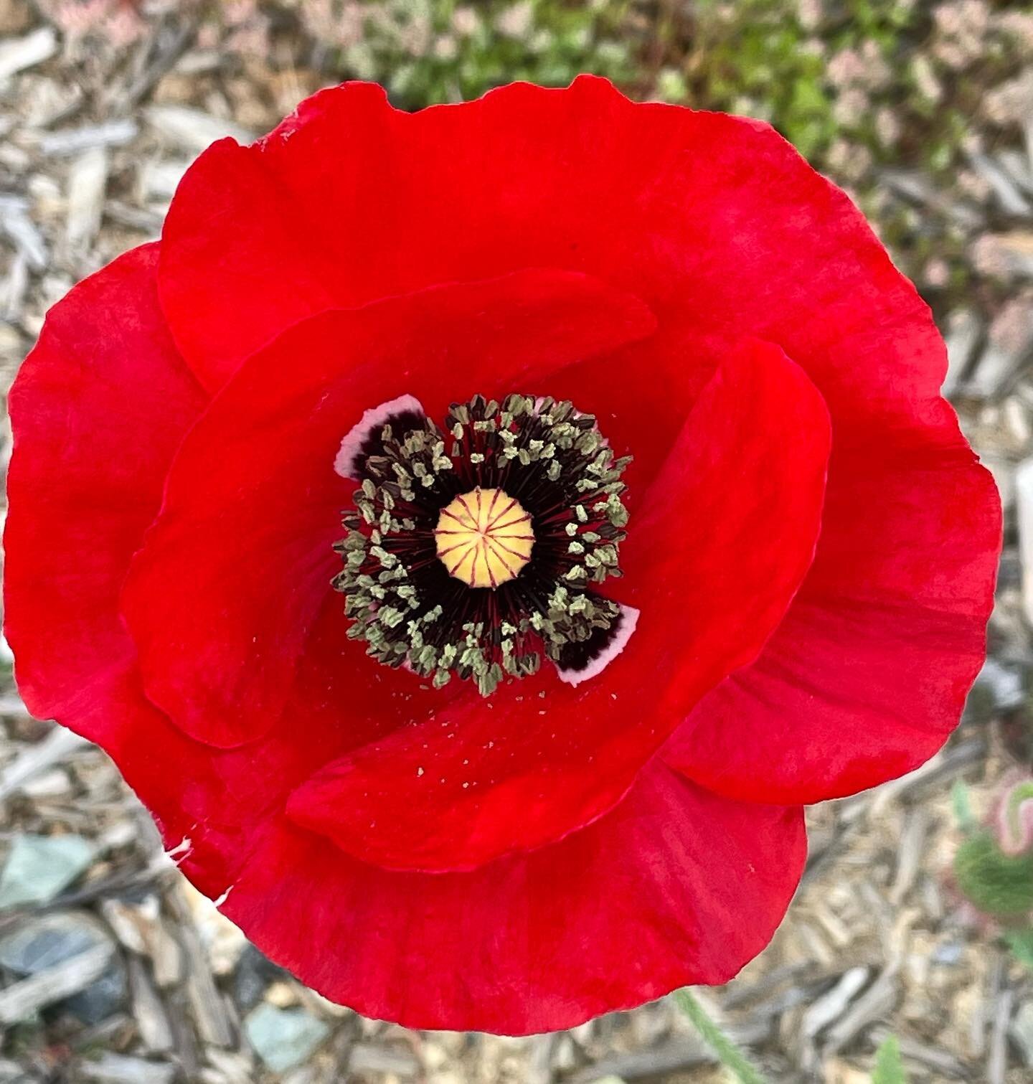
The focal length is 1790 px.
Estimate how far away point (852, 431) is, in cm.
12.8
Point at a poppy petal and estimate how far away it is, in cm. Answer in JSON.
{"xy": [648, 683], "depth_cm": 12.9}
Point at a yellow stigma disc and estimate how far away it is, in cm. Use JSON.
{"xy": [483, 538], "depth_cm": 14.6}
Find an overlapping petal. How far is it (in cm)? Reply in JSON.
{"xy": [534, 916], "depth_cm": 12.9}
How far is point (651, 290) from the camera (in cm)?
12.7
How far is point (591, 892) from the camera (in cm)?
13.0
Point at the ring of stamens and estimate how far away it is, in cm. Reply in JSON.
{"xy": [483, 540], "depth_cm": 14.6}
